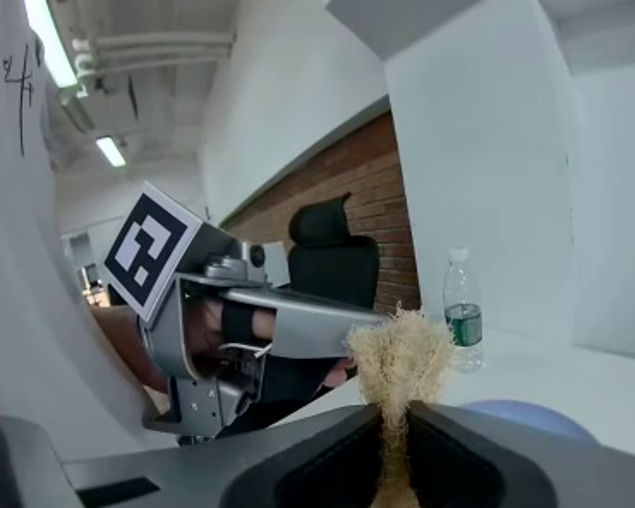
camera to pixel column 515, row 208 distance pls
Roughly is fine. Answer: approx. 15 inches
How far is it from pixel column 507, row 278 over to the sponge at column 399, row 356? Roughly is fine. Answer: approx. 19 inches
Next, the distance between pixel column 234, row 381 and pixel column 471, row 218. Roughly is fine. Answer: approx. 21 inches
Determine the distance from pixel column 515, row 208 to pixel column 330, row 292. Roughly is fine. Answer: approx. 25 inches
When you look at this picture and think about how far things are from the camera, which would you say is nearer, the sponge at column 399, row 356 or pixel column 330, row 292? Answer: the sponge at column 399, row 356
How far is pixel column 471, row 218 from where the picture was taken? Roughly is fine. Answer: approx. 19 inches
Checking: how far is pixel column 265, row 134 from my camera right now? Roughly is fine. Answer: approx. 63 inches
